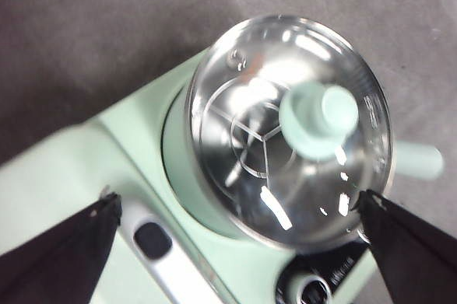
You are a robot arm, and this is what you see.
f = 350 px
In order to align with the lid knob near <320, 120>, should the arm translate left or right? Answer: Right.
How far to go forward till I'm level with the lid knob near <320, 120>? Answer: 8.4 centimeters.
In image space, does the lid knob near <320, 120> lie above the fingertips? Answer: Yes.
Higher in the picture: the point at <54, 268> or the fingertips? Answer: The fingertips.
